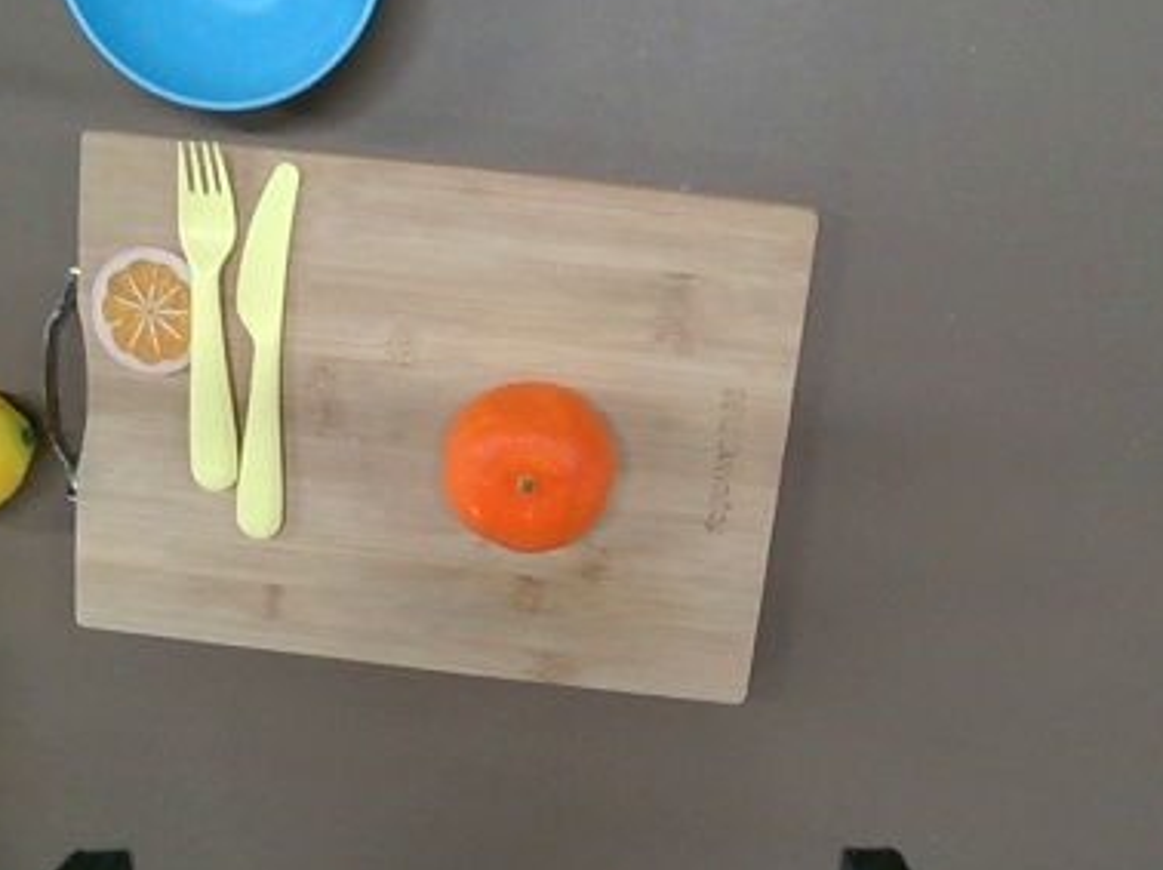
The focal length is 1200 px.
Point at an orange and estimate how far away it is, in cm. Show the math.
Location: (527, 459)
Edge pixels: (444, 467), (613, 467)
Size in pixels = 613 - 444 = 169 px
Real size: about 7.0 cm
Distance from the camera = focal length * real size / size in pixels = 1200 * 7.0 / 169 = 49.7 cm
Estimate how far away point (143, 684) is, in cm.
59.1
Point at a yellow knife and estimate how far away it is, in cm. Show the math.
Location: (266, 250)
Edge pixels: (253, 536), (270, 174)
Size in pixels = sqrt((270 - 253)^2 + (536 - 174)^2) = 362 px
Real size: about 16.7 cm
Distance from the camera = focal length * real size / size in pixels = 1200 * 16.7 / 362 = 55.4 cm
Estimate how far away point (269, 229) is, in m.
0.53
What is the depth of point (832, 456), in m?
0.55
